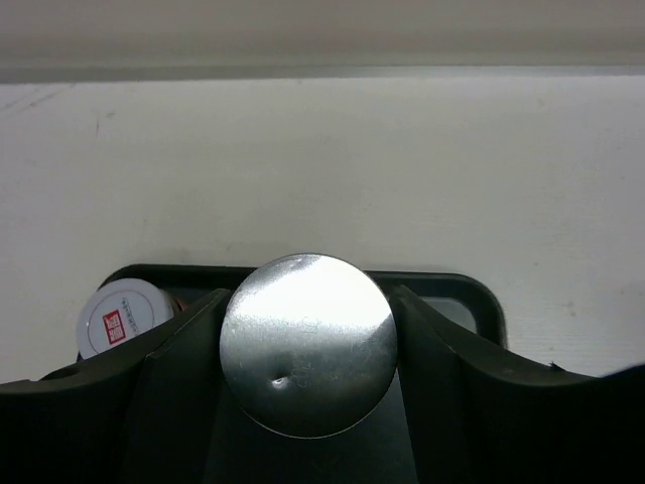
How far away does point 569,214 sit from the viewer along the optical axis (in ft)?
1.16

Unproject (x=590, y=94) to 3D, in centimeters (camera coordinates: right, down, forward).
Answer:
(26.8, -15.3, 39.5)

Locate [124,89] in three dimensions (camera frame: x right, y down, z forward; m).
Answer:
(-0.228, -0.178, 0.448)

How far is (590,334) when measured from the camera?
31.7 centimetres

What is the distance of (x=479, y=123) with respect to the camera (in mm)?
393

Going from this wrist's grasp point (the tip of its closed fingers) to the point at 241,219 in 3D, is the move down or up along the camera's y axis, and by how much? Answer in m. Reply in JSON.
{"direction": "up", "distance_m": 0.044}

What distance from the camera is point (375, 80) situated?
1.386ft

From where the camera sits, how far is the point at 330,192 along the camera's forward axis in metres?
0.38

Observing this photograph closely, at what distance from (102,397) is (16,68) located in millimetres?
580

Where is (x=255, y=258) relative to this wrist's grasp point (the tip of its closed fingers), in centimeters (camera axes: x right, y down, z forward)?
(-5.8, -0.7, 21.2)

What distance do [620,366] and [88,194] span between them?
19.90 inches

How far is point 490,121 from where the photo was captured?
0.39m

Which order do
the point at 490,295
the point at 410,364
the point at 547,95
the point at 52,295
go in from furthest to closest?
the point at 547,95
the point at 52,295
the point at 490,295
the point at 410,364

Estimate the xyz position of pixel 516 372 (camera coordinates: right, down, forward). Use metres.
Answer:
(0.033, 0.022, 0.068)

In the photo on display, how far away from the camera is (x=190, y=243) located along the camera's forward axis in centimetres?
37.3

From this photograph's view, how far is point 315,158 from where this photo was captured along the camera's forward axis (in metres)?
0.39

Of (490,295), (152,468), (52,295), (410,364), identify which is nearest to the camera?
(152,468)

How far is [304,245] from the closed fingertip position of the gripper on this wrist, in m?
0.21

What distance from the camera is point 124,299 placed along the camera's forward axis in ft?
0.84

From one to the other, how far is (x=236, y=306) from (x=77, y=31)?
45.4 cm

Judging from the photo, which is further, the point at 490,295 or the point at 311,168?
the point at 311,168

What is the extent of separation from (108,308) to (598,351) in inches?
14.41

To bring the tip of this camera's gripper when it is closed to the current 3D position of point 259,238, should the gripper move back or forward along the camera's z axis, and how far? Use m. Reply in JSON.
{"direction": "forward", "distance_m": 0.220}

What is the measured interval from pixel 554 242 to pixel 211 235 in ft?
1.02

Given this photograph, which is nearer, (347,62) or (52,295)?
(52,295)

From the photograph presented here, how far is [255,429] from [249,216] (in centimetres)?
18.6
